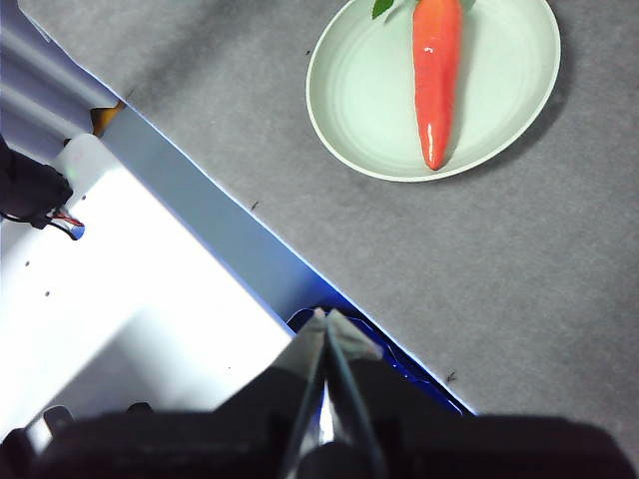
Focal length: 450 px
depth of pixel 6,250: 20.0 inches
excess range of pixel 198,76 relative to the green plate at 369,99: 3.1 inches
closer to camera (pixel 142,214 vs pixel 456,368): Pixel 456,368
pixel 618,192 depth estimate: 12.2 inches
estimated depth of pixel 464,203: 13.6 inches
